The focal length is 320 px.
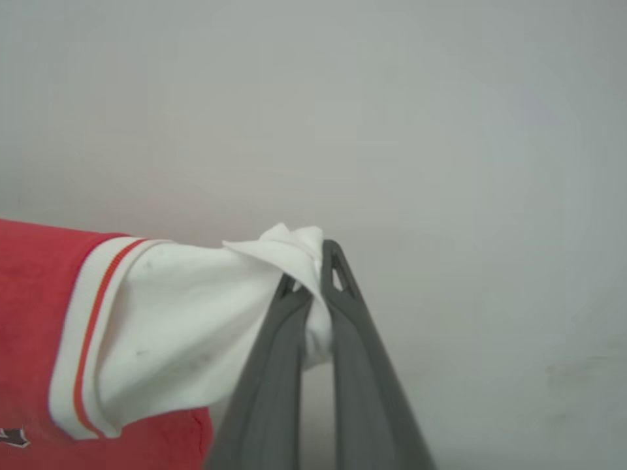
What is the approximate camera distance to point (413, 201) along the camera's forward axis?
0.341 metres

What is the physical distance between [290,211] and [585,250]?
32.9cm

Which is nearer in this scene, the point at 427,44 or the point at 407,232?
the point at 427,44

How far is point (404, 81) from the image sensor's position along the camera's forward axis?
0.295 m

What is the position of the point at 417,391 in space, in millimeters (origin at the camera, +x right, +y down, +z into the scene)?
(147, 222, 451)

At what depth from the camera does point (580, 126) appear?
0.296m

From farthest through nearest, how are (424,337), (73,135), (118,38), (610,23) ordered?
(424,337)
(73,135)
(118,38)
(610,23)

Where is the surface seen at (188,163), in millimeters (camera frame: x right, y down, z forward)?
(-138, -79, 348)

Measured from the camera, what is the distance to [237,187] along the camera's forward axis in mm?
354

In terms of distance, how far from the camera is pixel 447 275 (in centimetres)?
37.1

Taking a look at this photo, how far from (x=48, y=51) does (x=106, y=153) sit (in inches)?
4.43

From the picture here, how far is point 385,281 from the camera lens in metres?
0.382

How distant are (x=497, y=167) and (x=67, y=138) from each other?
0.466m

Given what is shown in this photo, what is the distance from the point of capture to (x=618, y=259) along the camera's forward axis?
341 millimetres

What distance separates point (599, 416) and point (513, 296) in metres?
0.268

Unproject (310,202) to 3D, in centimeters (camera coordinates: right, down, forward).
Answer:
(-0.4, -3.6, 35.2)

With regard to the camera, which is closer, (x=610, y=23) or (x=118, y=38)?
(x=610, y=23)

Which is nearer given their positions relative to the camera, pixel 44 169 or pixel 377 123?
pixel 377 123

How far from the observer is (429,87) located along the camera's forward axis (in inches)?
11.63

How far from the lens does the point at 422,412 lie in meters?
0.468

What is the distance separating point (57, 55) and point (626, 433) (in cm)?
89.2

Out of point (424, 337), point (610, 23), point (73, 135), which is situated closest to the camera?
point (610, 23)

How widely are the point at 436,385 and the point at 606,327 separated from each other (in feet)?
0.725
